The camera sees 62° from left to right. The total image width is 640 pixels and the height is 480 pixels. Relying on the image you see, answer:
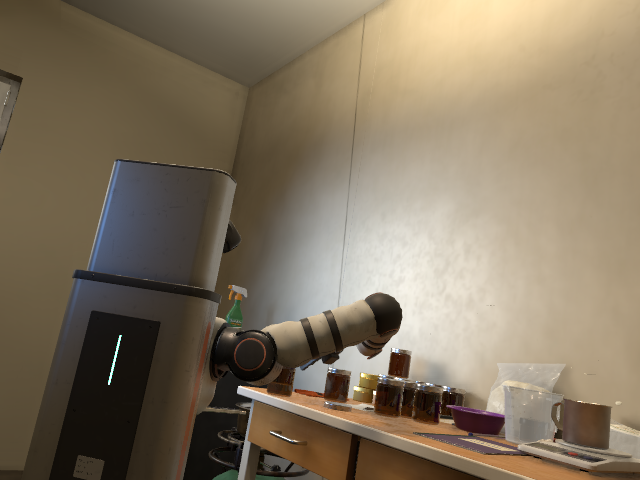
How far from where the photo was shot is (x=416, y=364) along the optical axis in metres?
1.79

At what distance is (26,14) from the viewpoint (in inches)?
111.90

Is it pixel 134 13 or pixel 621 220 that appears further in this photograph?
pixel 134 13

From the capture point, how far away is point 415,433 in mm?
1051

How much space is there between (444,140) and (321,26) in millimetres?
1210

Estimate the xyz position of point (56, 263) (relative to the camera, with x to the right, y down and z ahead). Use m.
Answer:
(-1.396, 0.124, 2.837)

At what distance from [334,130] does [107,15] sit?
1.53 m

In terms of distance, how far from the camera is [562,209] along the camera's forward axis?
1.50 m

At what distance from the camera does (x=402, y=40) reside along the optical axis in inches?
91.36

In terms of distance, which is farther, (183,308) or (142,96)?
(142,96)

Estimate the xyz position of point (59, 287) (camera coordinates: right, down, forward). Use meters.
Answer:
(-1.380, 0.252, 2.837)

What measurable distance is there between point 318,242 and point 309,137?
0.63m

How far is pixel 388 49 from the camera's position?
94.07 inches

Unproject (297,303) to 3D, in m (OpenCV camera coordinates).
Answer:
(-0.104, 0.292, 2.466)

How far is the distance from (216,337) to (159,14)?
246.2cm

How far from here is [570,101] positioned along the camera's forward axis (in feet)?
5.14

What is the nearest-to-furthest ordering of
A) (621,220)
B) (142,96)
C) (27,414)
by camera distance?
(621,220), (27,414), (142,96)

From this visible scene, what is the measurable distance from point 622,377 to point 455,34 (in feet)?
4.51

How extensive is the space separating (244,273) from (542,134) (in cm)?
181.0

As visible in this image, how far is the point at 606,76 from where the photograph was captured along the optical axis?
149.5cm

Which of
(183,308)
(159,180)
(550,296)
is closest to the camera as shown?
(183,308)

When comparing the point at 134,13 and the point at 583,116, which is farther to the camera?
the point at 134,13

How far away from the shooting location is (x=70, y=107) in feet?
9.63
